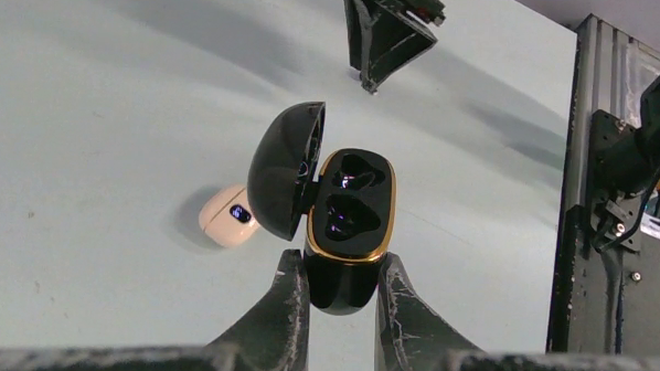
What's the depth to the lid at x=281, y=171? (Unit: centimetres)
12.0 centimetres
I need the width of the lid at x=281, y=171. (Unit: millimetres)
17 millimetres
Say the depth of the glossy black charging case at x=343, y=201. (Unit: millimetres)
130 millimetres
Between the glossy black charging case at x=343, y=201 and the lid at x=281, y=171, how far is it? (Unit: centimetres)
2.0 centimetres
